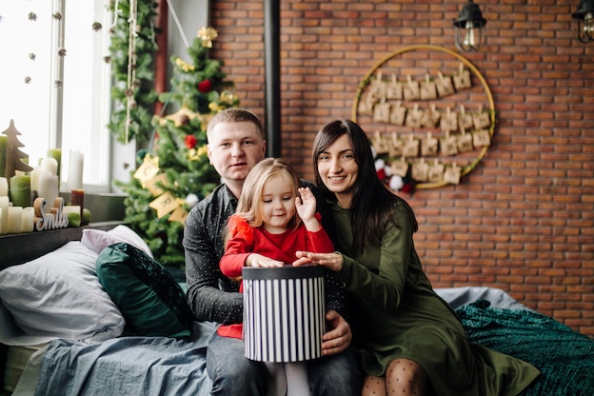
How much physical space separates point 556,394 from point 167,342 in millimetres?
1380

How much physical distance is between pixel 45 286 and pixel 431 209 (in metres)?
3.71

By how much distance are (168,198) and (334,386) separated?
2785mm

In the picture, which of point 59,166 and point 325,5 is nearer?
point 59,166

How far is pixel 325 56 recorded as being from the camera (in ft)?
16.9

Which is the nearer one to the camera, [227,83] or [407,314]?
[407,314]

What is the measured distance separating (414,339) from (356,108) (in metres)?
3.48

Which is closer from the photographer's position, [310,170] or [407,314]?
[407,314]

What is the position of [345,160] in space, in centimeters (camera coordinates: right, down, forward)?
(18, -14, 212)

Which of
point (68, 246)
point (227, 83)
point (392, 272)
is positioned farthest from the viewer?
point (227, 83)

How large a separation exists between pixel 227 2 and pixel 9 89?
9.02 feet

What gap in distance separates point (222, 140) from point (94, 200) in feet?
6.82

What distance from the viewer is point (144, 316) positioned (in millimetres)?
2196

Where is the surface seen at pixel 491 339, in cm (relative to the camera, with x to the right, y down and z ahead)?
(81, 59, 239)

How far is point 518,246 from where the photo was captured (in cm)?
510

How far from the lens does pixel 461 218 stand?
5.11m

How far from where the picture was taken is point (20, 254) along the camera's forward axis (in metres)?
2.27

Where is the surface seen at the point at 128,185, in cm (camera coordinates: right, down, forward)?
(-125, -10, 427)

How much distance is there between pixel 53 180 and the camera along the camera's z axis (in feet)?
8.71

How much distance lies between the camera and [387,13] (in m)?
5.14

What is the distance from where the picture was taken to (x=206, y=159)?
4.32 meters

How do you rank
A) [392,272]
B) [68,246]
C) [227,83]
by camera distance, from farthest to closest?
[227,83]
[68,246]
[392,272]

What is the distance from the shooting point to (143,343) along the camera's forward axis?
2133 millimetres
